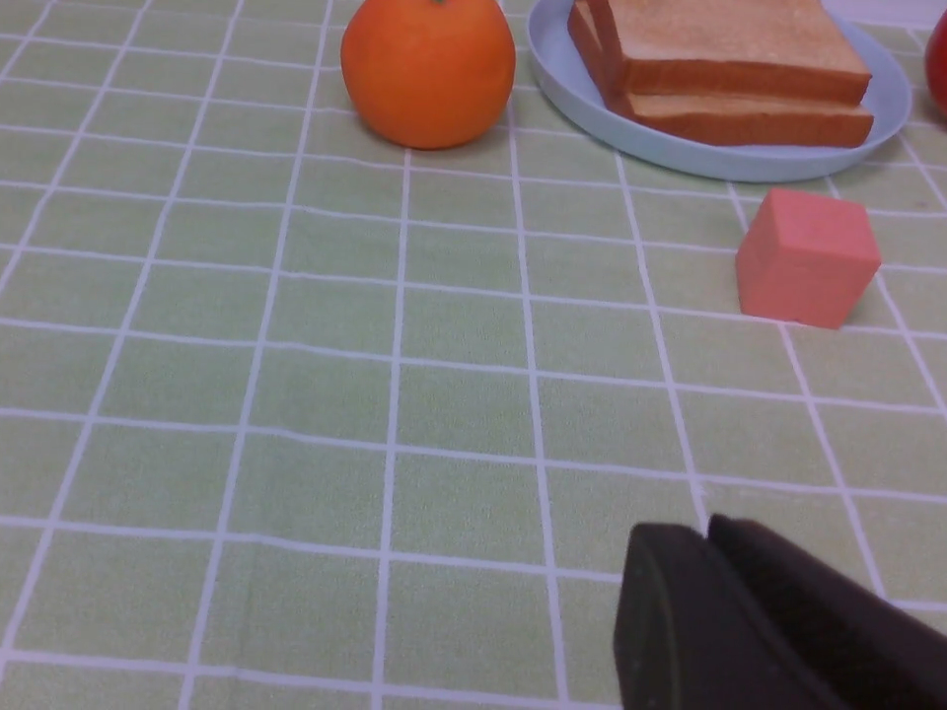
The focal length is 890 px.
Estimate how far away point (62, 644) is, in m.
0.230
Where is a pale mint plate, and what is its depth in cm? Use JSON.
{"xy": [746, 164], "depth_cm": 38.7}
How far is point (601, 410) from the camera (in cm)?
30.0
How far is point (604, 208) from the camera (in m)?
0.379
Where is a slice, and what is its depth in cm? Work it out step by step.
Position in the image: (732, 47)
Opposite edges: (601, 40), (856, 53)
Apparent span = √((856 − 601)² + (53 − 40)²) = 255 px
Physical span ≈ 11.7 cm
Depth = focal length × physical span / apparent span = 890 × 11.7 / 255 = 40.8 cm
